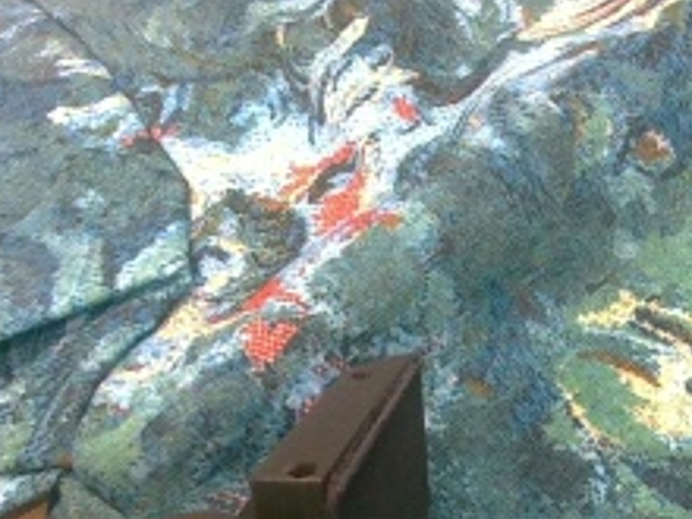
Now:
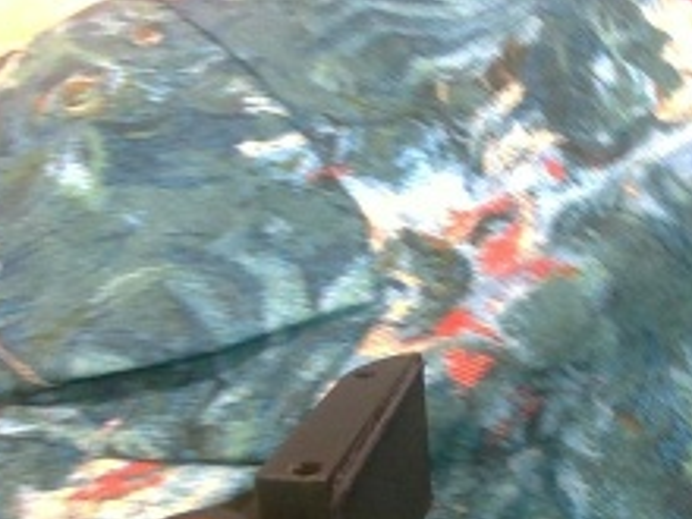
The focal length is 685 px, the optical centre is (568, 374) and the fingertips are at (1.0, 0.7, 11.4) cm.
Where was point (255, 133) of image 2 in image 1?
[67, 99]
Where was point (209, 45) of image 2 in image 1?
[23, 6]
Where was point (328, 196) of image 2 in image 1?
[145, 160]
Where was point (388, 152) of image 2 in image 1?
[223, 109]
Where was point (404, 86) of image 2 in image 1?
[243, 35]
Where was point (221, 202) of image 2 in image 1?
[28, 178]
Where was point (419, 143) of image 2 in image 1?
[260, 96]
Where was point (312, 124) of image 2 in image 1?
[136, 84]
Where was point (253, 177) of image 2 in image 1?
[62, 147]
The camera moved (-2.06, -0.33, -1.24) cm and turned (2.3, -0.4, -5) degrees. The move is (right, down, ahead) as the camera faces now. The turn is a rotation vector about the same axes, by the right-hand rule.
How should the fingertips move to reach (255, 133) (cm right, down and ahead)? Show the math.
In image 1: (67, 99)
Lens distortion: small
With the camera's turn undone = (67, 99) rotated by (-2.3, 0.4, 5) degrees = (106, 90)
Shift in x = 106 − 255 = -149 px
Pixels from centre = 106 − 568 = -462 px
Depth = (focal length × move right − pixels from centre × move ahead) / shift = (685 × (-2.06) − (-462) × (-1.24)) / (-149) = (-1411.1 − 572.88) / (-149) = -1983.98 / (-149) = 13.3 cm
Right of the camera = (x − centre x) × depth / focal length = (255 − 568) × 13.3 / 685 = -6.1 cm
Down from the camera = (y − centre y) × depth / focal length = (133 − 374) × 13.3 / 685 = -4.7 cm
From the fingertips = (right, down, depth) − fingertips = (-6.1, -4.7, 13.3) − (1.0, 0.7, 11.4) = (-7.1, -5.4, 1.9) cm
Between the fingers? no
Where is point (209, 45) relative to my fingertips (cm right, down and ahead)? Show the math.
In image 1: (23, 6)
Lens distortion: small
With the camera's turn undone = (23, 6) rotated by (-2.3, 0.4, 5) degrees = (74, -2)
Shift in x = 74 − 209 = -135 px
Pixels from centre = 74 − 568 = -494 px
Depth = (focal length × move right − pixels from centre × move ahead) / shift = (685 × (-2.06) − (-494) × (-1.24)) / (-135) = (-1411.1 − 612.56) / (-135) = -2023.66 / (-135) = 15.0 cm
Right of the camera ≈ -8.0 cm
Down from the camera ≈ -7.3 cm
From the fingertips = (right, down, depth) − fingertips = (-8.0, -7.3, 15.0) − (1.0, 0.7, 11.4) = (-9.0, -8.0, 3.6) cm
Between the fingers? no
